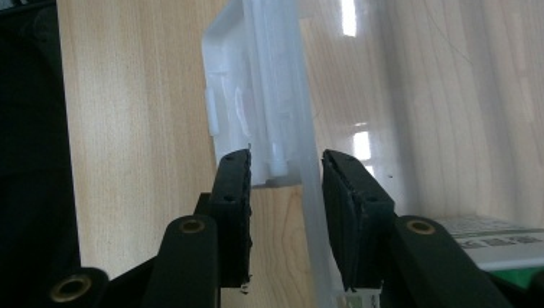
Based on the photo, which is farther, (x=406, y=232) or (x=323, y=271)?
(x=323, y=271)

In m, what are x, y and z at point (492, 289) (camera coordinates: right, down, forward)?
(0.036, 0.022, 0.053)

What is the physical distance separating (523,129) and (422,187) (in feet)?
0.20

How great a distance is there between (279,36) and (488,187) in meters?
0.15

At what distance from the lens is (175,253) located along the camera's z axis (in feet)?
0.20

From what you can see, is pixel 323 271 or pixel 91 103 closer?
pixel 323 271

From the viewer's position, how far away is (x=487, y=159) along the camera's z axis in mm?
174

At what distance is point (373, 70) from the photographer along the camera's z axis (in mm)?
181

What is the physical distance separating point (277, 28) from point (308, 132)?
1.18 inches

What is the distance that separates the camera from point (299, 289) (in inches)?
6.86

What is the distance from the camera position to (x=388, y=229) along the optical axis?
7.3cm

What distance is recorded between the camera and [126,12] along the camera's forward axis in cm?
19.1

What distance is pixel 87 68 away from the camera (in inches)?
7.44

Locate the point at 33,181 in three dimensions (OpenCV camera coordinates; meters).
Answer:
(-0.175, 0.020, 0.222)

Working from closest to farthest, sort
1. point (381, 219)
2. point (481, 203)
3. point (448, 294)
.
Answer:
point (448, 294)
point (381, 219)
point (481, 203)

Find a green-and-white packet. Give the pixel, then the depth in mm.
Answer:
[487,243], 98 mm

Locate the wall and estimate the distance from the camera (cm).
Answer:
[308,184], 9.0 cm

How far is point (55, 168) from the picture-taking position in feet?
0.77
